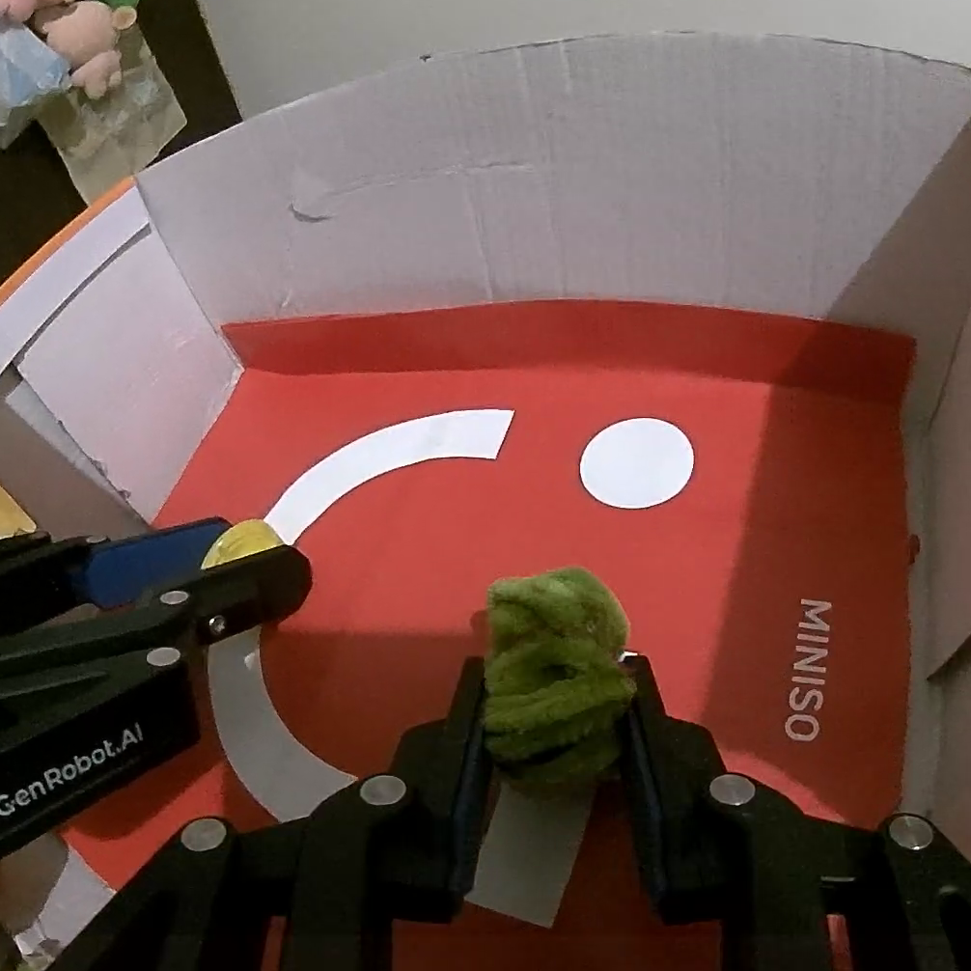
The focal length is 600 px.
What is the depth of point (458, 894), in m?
0.067
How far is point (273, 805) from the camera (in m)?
0.129
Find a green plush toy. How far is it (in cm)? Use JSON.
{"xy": [553, 672], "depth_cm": 10.5}
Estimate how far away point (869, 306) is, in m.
0.144
